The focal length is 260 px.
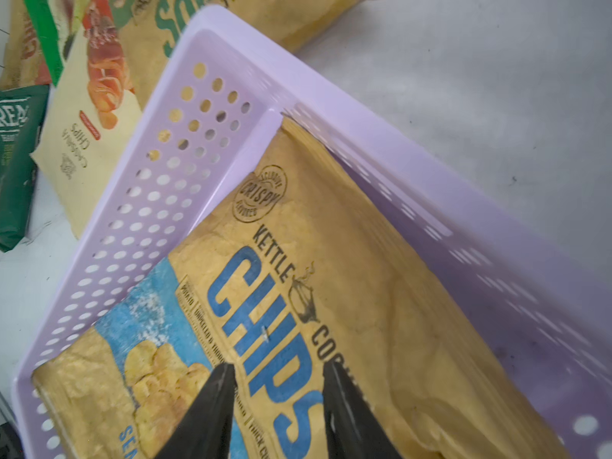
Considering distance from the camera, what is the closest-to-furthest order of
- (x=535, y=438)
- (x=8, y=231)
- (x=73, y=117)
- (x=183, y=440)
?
(x=183, y=440)
(x=535, y=438)
(x=73, y=117)
(x=8, y=231)

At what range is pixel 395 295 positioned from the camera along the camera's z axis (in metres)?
0.135

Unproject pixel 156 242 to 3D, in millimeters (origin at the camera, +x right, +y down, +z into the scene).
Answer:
(-127, 10, 205)

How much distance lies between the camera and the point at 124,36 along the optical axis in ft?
0.812

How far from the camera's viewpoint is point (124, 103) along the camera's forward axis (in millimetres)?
266

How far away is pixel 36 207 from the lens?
0.375m

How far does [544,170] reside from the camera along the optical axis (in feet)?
0.475

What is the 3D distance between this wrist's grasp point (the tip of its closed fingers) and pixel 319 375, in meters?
0.053

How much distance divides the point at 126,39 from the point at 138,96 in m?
0.061

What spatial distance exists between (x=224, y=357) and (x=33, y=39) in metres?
0.619

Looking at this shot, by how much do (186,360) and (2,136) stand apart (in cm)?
61.3

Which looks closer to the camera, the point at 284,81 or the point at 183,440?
the point at 183,440

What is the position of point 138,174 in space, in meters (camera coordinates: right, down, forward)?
(-0.109, -0.033, 0.155)

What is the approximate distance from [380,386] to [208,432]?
0.091m

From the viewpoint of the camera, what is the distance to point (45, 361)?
210 mm

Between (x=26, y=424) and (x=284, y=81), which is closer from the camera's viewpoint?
(x=284, y=81)

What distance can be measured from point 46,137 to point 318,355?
46.8 cm

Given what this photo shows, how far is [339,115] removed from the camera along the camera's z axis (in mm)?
100

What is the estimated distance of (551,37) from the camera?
0.146 meters

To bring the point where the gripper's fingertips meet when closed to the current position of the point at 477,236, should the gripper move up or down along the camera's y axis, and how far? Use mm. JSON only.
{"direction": "up", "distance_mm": 49}

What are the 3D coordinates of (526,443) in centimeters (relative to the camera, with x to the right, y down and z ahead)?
(8.0, 7.3, 10.4)

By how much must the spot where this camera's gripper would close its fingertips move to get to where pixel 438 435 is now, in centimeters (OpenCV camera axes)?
(6.5, 3.0, 2.0)

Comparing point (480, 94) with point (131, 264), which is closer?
point (480, 94)

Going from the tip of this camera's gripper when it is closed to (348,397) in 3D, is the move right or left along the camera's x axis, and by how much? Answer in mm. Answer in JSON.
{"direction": "right", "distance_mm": 22}

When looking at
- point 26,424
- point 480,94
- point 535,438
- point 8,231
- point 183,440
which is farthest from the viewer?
point 8,231

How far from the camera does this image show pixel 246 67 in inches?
4.99

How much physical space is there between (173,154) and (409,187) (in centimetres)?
14.3
